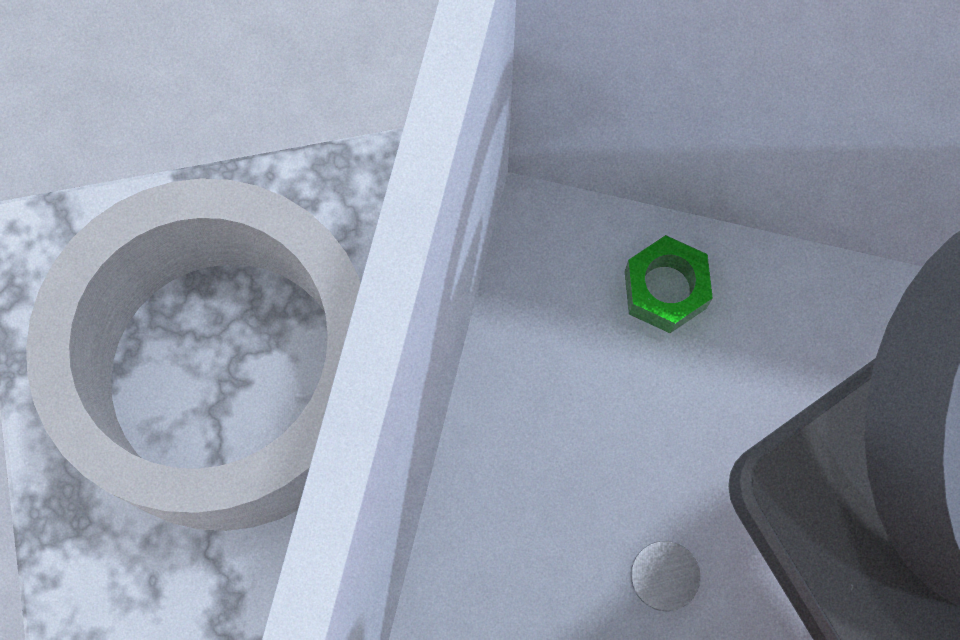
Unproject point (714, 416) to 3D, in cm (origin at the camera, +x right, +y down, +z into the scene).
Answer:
(7.6, 3.1, 45.0)

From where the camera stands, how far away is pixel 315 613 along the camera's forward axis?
27.1 centimetres

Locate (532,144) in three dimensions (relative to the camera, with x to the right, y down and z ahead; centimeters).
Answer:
(1.7, -5.6, 44.3)

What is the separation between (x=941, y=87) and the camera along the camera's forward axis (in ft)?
1.127

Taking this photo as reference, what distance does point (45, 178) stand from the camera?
1342mm

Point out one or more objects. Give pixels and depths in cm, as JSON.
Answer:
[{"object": "nut", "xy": [682, 263], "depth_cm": 45.4}]

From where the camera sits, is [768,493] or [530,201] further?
[530,201]

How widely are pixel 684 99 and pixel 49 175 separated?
1.070m

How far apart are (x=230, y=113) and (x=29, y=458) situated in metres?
0.946

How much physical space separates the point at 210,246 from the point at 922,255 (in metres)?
0.230

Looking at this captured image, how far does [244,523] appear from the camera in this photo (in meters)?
0.433

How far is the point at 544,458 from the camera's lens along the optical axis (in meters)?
0.446

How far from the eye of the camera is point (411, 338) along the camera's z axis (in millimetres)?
296

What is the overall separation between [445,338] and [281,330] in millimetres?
98

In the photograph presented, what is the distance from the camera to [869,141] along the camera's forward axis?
0.382 metres

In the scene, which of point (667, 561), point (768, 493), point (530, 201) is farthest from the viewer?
point (530, 201)

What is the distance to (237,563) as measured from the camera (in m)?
0.441

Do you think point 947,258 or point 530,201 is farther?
point 530,201
